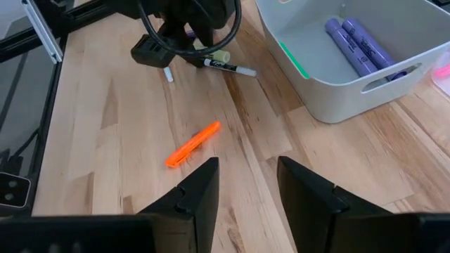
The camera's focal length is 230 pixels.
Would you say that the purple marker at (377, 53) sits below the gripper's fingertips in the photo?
no

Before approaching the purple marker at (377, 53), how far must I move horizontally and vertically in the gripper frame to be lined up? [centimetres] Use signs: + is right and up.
17.3, 4.2

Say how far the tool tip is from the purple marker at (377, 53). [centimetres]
26.6

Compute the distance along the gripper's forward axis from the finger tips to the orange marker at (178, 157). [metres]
0.161

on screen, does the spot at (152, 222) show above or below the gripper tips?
below

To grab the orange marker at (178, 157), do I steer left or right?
left

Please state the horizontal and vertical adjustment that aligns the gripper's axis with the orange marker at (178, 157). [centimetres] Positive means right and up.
-7.4, -8.2

